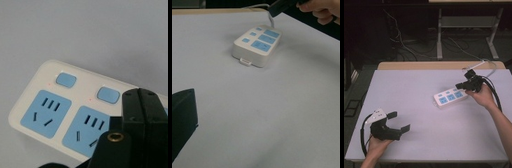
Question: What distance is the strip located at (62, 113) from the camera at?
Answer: 167 millimeters.

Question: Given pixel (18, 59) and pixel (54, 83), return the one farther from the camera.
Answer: Pixel (18, 59).

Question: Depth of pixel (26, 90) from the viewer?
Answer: 189 millimeters.

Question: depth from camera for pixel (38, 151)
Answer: 191 millimeters.

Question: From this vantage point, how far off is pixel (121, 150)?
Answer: 61 millimeters.

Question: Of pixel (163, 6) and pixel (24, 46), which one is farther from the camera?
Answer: Pixel (24, 46).

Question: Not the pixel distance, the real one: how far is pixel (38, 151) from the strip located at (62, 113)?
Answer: 51 millimeters.

